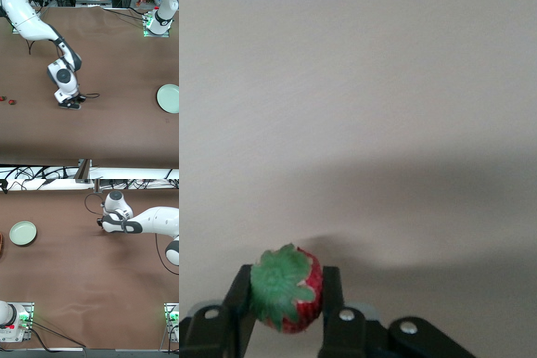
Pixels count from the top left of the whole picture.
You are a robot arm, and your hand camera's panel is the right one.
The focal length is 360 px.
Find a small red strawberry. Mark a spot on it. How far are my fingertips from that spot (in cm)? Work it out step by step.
Where the fingertips would meet: at (291, 286), depth: about 16.4 cm
Small red strawberry: at (291, 293), depth: about 13.5 cm
Forward = object depth - fingertip depth = 13.5 - 16.4 = -2.9 cm
Right of the fingertips: about 0.2 cm
Down from the fingertips: about -0.8 cm
Distance = sqrt(forward^2 + right^2 + down^2) = sqrt((-2.9)^2 + 0.2^2 + (-0.8)^2) = 3.0 cm
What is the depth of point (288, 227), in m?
0.178
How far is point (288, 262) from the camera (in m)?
0.144
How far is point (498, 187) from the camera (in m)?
0.166
